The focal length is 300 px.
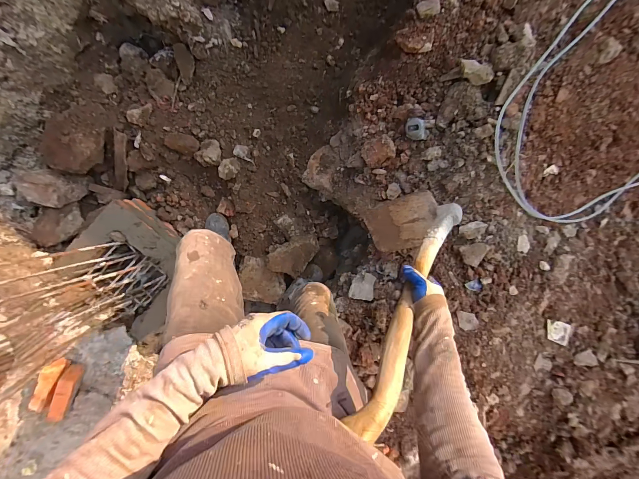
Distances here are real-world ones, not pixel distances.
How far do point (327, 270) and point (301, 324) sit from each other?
2.575 ft

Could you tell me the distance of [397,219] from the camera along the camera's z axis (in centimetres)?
84.1

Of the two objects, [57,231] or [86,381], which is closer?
[86,381]

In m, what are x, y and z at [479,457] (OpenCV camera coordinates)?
(0.208, 0.283, 0.388)

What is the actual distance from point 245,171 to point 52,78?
67.6cm

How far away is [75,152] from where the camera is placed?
3.436 ft

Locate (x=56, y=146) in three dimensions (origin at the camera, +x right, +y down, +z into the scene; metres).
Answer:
(-0.914, -0.324, 1.040)

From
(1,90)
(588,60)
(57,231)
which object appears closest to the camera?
(588,60)

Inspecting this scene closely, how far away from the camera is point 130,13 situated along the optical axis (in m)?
0.983

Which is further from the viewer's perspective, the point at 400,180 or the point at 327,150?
the point at 327,150

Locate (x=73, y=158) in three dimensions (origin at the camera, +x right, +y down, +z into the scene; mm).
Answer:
(-852, -282, 1036)

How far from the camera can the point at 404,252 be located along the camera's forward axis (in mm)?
987

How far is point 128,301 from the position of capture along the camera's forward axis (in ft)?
3.654

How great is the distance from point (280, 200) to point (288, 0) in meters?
0.682

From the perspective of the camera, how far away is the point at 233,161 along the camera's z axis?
1108 millimetres

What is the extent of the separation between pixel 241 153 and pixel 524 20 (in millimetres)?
952

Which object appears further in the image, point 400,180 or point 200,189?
point 200,189

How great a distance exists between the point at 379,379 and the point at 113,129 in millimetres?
1164

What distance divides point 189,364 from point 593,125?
119.8 centimetres

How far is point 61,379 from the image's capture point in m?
0.934

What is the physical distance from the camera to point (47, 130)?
1.047 metres

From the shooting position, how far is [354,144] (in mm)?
1022

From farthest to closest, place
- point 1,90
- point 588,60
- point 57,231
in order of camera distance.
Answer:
point 57,231 > point 1,90 > point 588,60
